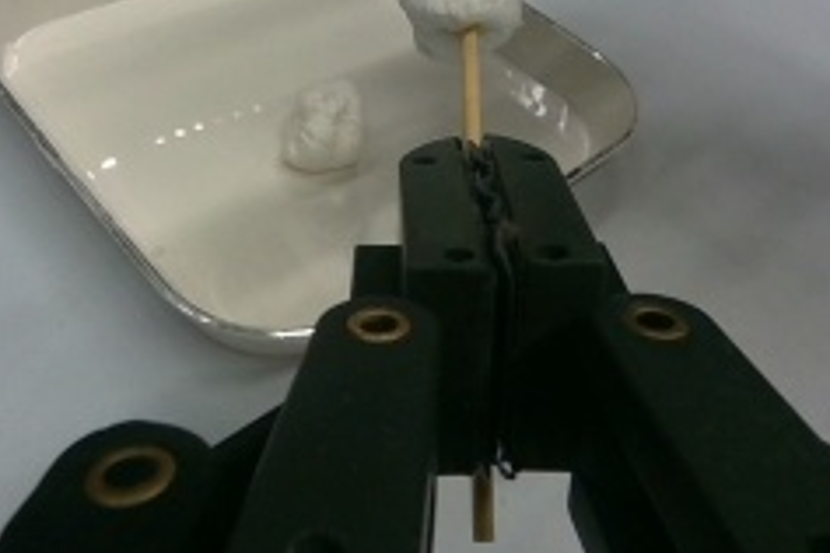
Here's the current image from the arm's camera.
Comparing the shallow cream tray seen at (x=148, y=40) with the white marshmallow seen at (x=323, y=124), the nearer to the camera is the white marshmallow.
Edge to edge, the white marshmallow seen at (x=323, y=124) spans 2 cm.
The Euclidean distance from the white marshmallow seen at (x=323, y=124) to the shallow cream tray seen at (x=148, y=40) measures 7 cm.
